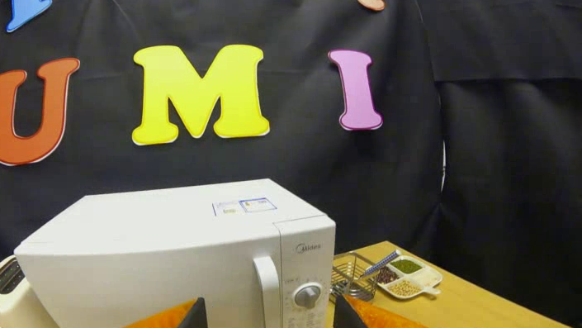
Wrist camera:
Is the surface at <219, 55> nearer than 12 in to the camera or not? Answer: no
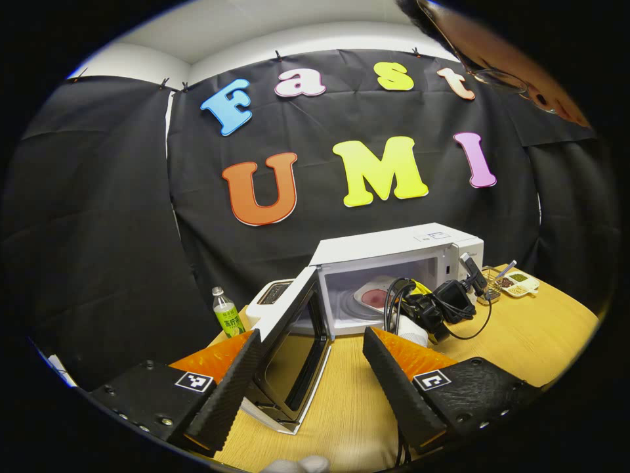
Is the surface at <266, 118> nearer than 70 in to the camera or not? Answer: yes
